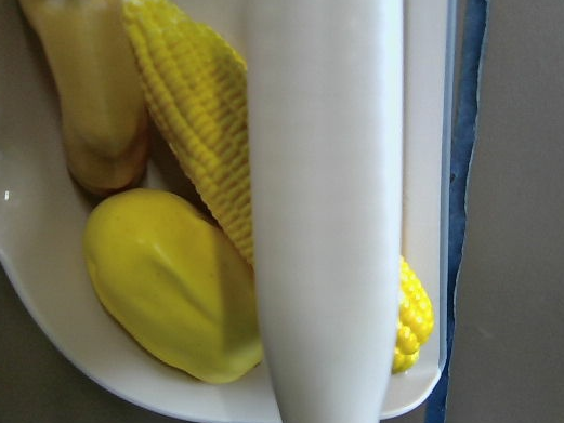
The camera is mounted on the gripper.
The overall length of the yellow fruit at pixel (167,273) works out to 92 millimetres.
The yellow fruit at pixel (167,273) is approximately 56 millimetres in width.
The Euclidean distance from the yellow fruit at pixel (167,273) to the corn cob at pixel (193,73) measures 73 millimetres.
